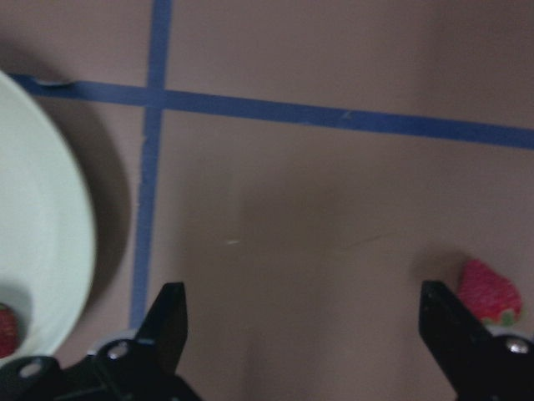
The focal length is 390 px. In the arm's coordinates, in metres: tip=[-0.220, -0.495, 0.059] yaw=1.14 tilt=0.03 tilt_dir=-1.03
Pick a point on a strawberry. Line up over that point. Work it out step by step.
Strawberry: at (8, 321)
Spot straight below the gripper: (298, 243)
Error right in the picture ≈ -0.162 m
Error up in the picture ≈ -0.039 m
Picture right, in the arm's axes = (cos(yaw), sin(yaw)) = (cos(1.14), sin(1.14)) = (0.418, 0.909)
Picture up, in the arm's axes = (-sin(yaw), cos(yaw)) = (-0.909, 0.418)
Move = error right × picture right + error up × picture up = -0.162 × (0.418, 0.909) + (-0.039) × (-0.909, 0.418) = (-0.032, -0.164) m
Goal = tip + move = (-0.220, -0.495) + (-0.032, -0.164) = (-0.252, -0.659) m
Distance to move = √((-0.032)² + (-0.164)²) = 0.167 m
Lined up already (within 0.02 m)? 0.167 ≥ 0.02, so no
